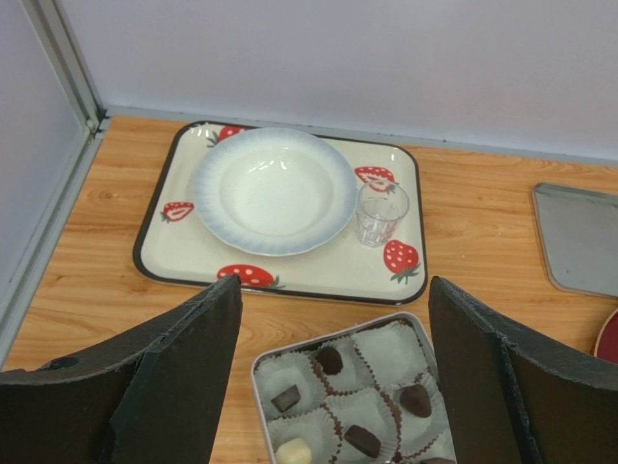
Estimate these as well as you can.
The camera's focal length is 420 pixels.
How far is the tin at (255,382) from the end of the gripper fingers, in meters?
approx. 0.288 meters
